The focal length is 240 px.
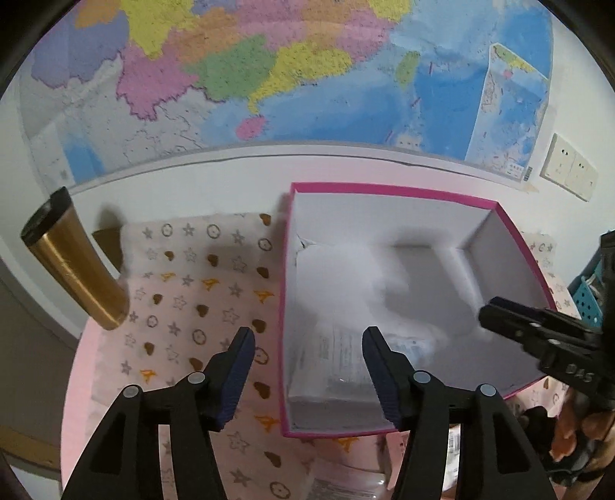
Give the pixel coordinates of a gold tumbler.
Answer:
[72, 265]

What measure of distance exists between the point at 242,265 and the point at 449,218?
0.295 metres

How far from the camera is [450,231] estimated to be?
305 mm

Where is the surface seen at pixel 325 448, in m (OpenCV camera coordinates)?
(0.017, 0.187, 0.166)

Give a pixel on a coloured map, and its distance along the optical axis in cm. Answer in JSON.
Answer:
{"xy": [269, 69], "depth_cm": 19.4}

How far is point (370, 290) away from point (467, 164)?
0.224 meters

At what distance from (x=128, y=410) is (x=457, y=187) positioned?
39.1 cm

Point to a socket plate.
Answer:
[569, 165]

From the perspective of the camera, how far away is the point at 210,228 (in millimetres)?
314

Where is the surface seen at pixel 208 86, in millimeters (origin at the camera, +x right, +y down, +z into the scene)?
(-109, -185, 202)

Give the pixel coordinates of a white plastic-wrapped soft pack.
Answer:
(339, 358)

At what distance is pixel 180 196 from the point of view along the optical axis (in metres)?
0.307

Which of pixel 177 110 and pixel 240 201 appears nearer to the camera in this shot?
pixel 177 110

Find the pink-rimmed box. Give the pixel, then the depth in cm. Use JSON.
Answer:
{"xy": [384, 190], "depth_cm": 26.2}

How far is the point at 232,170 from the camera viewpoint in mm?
283

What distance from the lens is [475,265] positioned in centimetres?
30.9

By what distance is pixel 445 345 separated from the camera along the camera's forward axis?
0.220 m

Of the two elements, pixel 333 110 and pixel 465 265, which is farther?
pixel 465 265

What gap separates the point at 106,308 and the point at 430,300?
0.439 m

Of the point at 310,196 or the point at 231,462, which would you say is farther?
the point at 310,196

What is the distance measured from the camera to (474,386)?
184mm

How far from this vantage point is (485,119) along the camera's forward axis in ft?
0.672

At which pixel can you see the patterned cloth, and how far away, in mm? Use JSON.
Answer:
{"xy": [192, 277], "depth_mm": 310}
